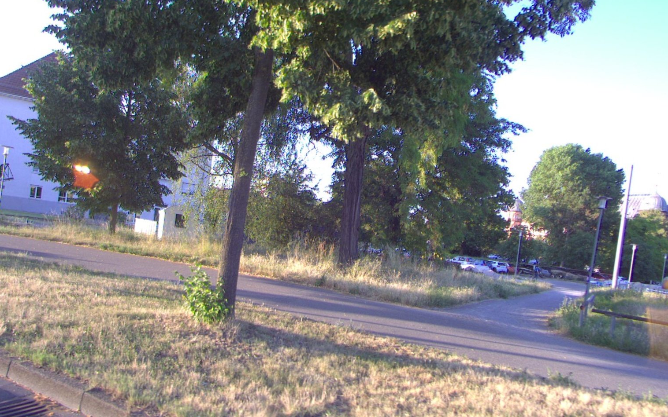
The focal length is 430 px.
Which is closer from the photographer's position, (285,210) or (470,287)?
(470,287)

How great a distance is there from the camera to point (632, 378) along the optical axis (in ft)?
22.4

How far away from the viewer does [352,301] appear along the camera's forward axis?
10.4m

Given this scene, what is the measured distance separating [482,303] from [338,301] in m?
6.31

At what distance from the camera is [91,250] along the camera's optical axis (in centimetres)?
1379

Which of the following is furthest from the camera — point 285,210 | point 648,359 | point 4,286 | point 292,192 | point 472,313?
point 285,210

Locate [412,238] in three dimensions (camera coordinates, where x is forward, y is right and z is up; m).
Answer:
(22.04, 3.89, -1.45)

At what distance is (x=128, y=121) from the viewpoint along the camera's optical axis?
17.4 metres

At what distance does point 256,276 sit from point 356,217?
4.82 meters

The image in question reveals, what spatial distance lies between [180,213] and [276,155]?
35.7ft

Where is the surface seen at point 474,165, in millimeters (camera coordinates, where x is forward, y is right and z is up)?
(20172, 6243, 1827)

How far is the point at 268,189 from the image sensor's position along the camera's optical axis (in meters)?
23.4

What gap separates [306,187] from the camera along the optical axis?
2465 cm

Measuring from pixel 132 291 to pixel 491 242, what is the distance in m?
64.8

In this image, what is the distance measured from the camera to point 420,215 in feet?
67.1

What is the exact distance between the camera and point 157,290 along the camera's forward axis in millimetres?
8282

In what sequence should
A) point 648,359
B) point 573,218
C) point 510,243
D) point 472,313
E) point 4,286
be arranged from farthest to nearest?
point 573,218 > point 510,243 > point 472,313 > point 648,359 > point 4,286

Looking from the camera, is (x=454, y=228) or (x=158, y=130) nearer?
(x=158, y=130)

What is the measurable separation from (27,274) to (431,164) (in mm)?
10541

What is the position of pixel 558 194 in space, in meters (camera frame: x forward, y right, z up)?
(82.61, 40.67, 2.22)

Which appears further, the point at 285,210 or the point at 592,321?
the point at 285,210

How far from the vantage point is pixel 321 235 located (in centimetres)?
2306

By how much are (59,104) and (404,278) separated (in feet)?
46.3
